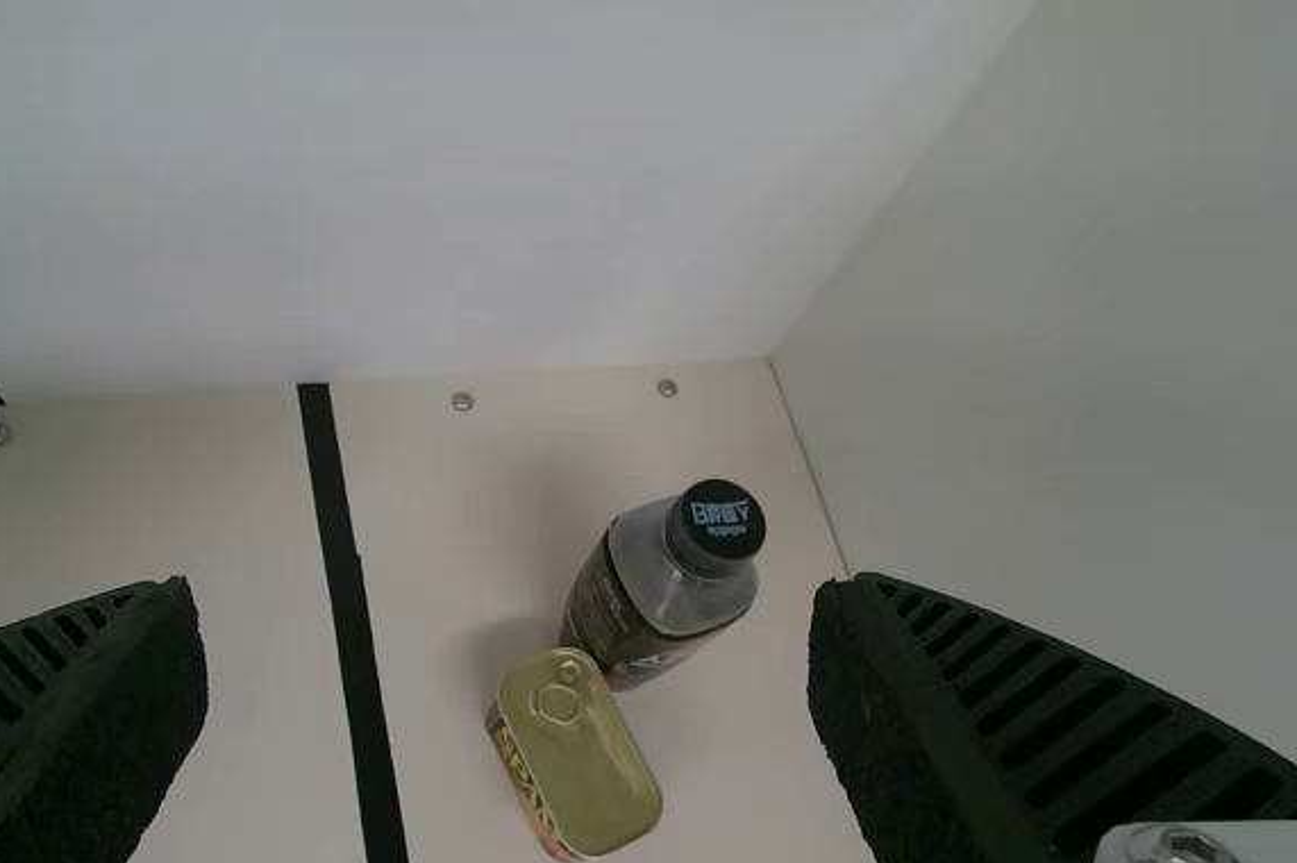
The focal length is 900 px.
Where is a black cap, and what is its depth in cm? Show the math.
Pixel: (714, 523)
Edges: (679, 563), (748, 494)
Apparent span = sqrt((748 - 679)**2 + (563 - 494)**2) = 98 px
Actual span ~ 4.2 cm
Depth = focal length * actual span / apparent span = 900 * 4.2 / 98 = 38.6 cm
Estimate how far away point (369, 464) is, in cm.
52.4
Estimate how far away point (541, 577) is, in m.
0.521
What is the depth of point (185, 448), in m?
0.500
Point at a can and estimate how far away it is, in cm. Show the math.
Pixel: (578, 771)
Edges: (522, 660), (614, 847)
Apparent span = sqrt((614 - 522)**2 + (847 - 660)**2) = 208 px
Actual span ~ 10.0 cm
Depth = focal length * actual span / apparent span = 900 * 10.0 / 208 = 43.3 cm
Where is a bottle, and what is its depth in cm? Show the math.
Pixel: (668, 577)
Edges: (619, 519), (708, 637)
Apparent span = sqrt((708 - 619)**2 + (637 - 519)**2) = 148 px
Actual span ~ 6.6 cm
Depth = focal length * actual span / apparent span = 900 * 6.6 / 148 = 40.1 cm
